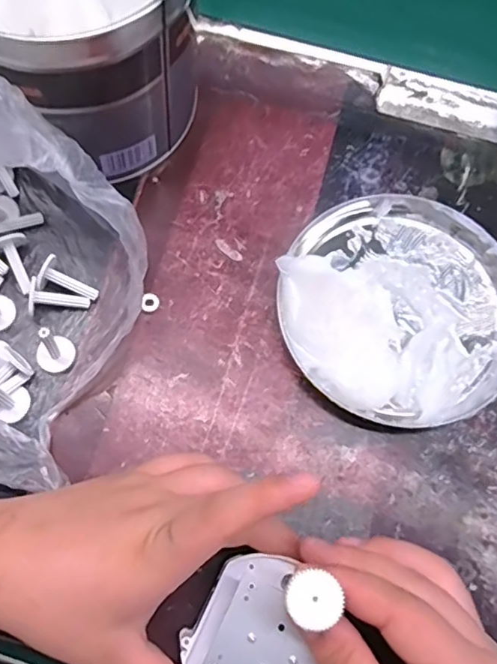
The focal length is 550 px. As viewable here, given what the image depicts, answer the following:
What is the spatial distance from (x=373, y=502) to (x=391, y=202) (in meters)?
0.167

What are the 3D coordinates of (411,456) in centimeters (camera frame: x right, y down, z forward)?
(8.2, 6.5, 28.8)

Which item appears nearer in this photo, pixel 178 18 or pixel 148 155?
pixel 178 18

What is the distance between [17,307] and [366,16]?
2.575 feet

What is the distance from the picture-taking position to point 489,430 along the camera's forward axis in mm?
297

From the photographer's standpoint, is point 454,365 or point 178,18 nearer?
point 178,18

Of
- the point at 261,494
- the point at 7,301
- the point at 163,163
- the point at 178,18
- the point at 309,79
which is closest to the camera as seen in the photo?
the point at 261,494

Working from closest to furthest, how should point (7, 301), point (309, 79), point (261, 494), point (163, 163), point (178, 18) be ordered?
point (261, 494), point (178, 18), point (7, 301), point (163, 163), point (309, 79)

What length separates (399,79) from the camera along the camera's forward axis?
370mm

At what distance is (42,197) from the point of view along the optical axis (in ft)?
1.015

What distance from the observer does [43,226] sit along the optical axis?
306 mm

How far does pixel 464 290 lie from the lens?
1.057ft

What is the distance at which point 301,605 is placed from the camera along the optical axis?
19.2cm

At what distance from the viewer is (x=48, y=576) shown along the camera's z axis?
0.192 m

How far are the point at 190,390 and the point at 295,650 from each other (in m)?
0.130

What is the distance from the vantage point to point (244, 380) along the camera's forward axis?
0.291m

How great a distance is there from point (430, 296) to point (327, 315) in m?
0.068

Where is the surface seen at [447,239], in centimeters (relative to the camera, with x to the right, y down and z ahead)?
(11.1, -5.1, 33.1)

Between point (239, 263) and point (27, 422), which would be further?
point (239, 263)

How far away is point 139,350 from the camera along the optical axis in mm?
291

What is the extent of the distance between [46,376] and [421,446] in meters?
0.198

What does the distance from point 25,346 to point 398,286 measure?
20.6cm

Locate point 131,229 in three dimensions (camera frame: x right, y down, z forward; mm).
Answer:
(-55, -48, 255)
